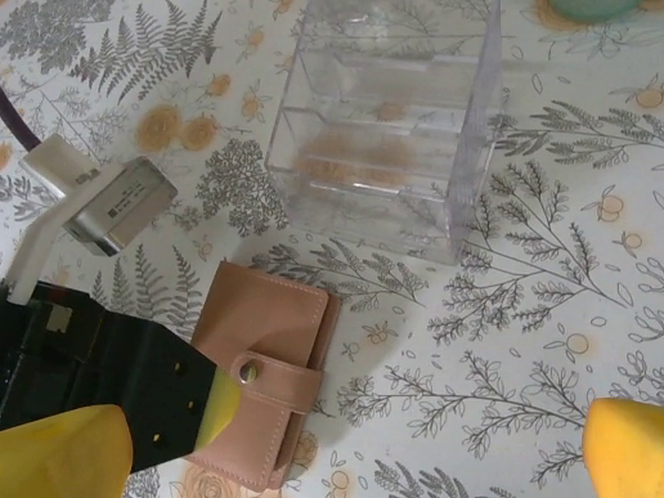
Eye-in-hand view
Find the distance between the spot at pixel column 53, row 369 and the camera. I need it in centimetres. Number only. 17.9
Tell me the distance between the camera and the spot at pixel column 318, row 110. I need it in centimetres. Number only. 32.3
Please determine how far apart the spot at pixel column 595, row 454 and the spot at pixel column 250, row 126 are. I need it in centimetres. Number only. 29.9
Find the distance between the spot at pixel column 53, row 319 and the camera. I need it in centimetres. Number only. 18.3
